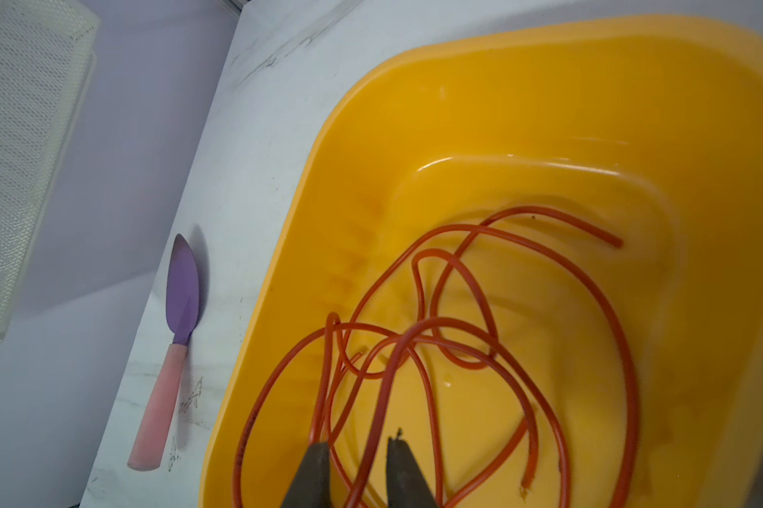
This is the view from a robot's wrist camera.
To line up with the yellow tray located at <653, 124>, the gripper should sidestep right.
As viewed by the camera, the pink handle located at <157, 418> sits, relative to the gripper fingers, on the left.
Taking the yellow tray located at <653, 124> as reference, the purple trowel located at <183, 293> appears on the left side in the photo.
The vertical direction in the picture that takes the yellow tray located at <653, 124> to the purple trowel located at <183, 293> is down.
